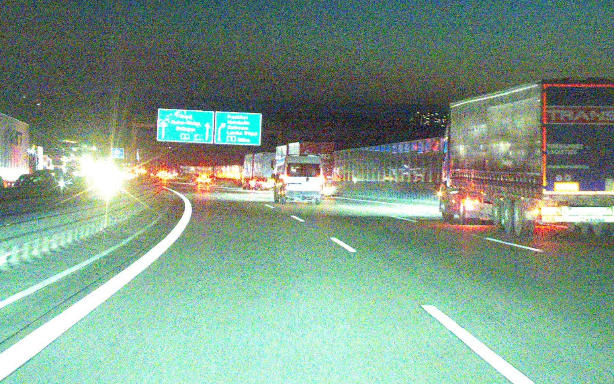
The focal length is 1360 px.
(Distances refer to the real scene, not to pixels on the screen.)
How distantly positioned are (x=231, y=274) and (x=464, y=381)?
1099cm

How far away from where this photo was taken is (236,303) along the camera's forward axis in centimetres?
1621

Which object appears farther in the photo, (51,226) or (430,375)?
(51,226)

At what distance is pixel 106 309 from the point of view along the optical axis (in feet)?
51.0

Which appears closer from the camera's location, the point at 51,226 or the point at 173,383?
the point at 173,383

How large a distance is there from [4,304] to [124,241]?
45.3 ft

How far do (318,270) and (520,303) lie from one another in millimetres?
6054

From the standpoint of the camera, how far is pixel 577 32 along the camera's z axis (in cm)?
3053

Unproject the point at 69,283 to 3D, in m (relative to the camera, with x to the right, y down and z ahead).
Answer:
(-3.25, 1.25, 18.68)

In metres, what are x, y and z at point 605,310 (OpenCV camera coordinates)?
(3.40, 1.34, 15.53)

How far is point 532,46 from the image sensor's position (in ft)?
100

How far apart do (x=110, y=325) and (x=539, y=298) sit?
5.77m

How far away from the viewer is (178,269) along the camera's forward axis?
2209cm

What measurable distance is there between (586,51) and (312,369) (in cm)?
2104

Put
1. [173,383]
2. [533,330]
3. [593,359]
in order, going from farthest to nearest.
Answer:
[533,330] > [593,359] > [173,383]

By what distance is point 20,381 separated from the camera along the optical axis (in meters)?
10.1

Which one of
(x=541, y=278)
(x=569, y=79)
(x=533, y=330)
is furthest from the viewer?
(x=569, y=79)

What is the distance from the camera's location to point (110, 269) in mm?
21759

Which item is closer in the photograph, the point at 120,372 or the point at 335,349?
the point at 120,372

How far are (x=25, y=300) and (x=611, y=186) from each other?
17.8 m

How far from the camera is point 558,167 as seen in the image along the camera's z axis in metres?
30.9

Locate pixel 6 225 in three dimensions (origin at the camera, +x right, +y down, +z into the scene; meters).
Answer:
(-3.78, 0.41, 17.21)

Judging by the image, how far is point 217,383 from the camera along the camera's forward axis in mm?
10098
